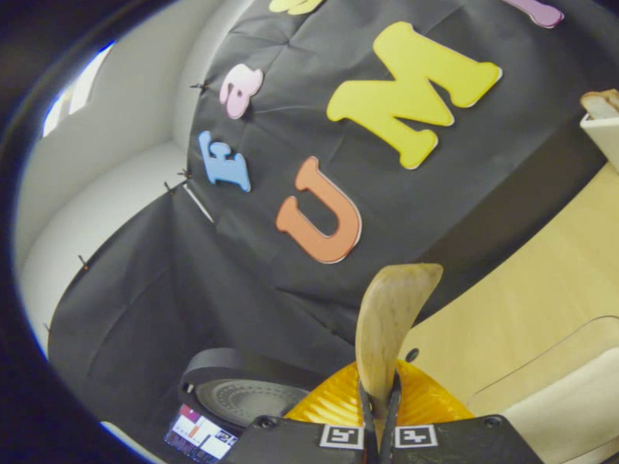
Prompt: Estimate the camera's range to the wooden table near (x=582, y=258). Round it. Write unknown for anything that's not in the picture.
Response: 26 cm

